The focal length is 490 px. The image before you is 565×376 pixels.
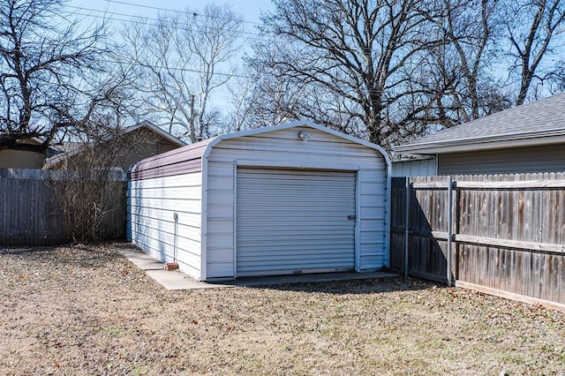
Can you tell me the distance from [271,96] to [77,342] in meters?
16.3

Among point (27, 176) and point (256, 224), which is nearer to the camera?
point (256, 224)

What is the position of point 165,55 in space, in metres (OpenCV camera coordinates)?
(-6.93, -7.87, 29.28)

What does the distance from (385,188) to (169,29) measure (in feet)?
78.2

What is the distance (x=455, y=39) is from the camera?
17828mm

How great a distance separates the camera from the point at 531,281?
655 centimetres

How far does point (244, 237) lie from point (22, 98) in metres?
7.92

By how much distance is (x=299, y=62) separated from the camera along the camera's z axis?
18984 millimetres

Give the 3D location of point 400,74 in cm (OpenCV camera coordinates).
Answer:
(452, -435, 1898)

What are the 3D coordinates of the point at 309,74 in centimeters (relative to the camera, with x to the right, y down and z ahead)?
(103, -434, 1894)

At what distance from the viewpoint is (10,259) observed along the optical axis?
10.0 m

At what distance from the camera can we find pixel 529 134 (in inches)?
321

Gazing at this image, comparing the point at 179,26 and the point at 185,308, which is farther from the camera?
the point at 179,26

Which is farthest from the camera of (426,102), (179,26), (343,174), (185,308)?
(179,26)

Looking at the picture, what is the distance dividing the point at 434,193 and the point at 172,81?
2374 centimetres

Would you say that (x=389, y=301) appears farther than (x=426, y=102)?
No

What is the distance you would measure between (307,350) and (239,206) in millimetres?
3935

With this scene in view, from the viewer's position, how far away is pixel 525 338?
5.16 meters

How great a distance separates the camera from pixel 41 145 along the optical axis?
47.7 ft

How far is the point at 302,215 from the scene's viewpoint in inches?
347

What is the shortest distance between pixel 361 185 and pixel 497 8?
13.5 m

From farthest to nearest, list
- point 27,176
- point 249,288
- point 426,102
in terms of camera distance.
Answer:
point 426,102
point 27,176
point 249,288

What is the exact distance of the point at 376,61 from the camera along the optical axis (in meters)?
19.6
